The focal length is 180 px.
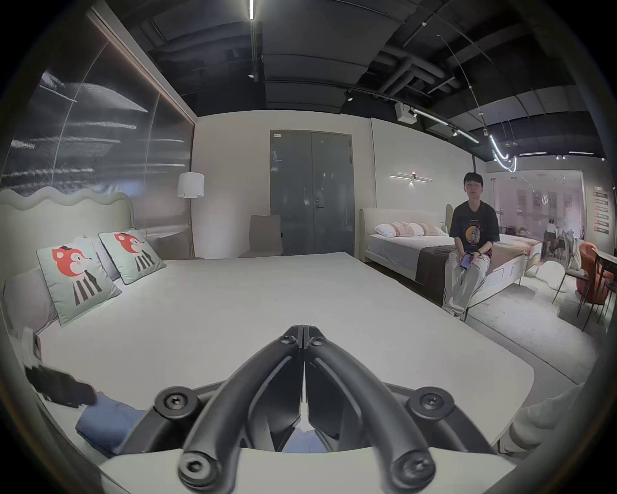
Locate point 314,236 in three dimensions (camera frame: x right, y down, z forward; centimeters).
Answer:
(9.9, -19.3, 306.0)

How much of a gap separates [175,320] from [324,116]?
350.3 centimetres

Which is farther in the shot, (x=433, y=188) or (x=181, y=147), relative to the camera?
(x=433, y=188)

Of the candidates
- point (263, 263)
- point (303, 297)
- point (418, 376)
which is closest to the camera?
point (418, 376)

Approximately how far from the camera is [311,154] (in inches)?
110.78

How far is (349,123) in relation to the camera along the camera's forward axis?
2.81 meters

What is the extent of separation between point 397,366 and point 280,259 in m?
1.10

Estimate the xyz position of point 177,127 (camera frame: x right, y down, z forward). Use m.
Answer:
(-1.938, -1.782, 1.850)

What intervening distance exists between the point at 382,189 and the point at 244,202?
8.033 ft

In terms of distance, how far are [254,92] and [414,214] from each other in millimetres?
3766

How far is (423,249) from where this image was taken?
1657 millimetres

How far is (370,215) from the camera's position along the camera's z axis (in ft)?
9.68

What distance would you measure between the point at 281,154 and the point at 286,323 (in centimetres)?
285.8

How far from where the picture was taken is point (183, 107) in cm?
180.4

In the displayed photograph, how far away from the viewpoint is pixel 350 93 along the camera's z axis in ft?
6.22

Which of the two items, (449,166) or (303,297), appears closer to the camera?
(303,297)

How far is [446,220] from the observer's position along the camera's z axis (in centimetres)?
343.8

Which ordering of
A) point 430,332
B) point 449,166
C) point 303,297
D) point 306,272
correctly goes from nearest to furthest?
point 430,332 < point 303,297 < point 306,272 < point 449,166

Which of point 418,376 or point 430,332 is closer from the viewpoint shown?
point 418,376

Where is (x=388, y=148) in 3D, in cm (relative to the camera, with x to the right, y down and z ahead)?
(154.4, -192.6, 298.7)

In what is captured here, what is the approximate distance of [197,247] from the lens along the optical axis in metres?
2.70

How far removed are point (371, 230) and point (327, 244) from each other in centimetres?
79.0

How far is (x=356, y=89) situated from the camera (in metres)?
1.98
